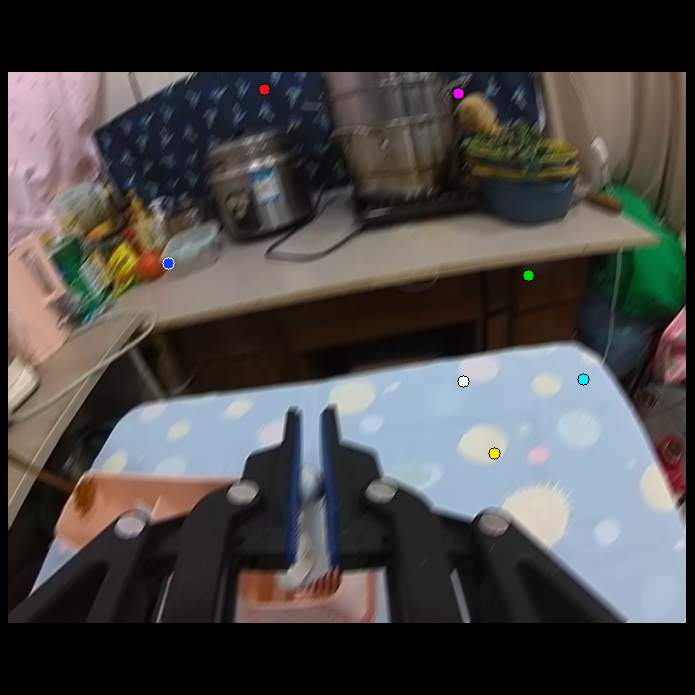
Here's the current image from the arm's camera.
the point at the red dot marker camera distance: 84cm
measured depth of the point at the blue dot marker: 76cm
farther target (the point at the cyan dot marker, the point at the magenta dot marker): The point at the magenta dot marker
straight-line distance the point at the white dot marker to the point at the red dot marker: 97cm
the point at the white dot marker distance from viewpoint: 40cm
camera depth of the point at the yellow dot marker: 31cm
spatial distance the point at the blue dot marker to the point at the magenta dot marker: 91cm
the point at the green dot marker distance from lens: 69cm
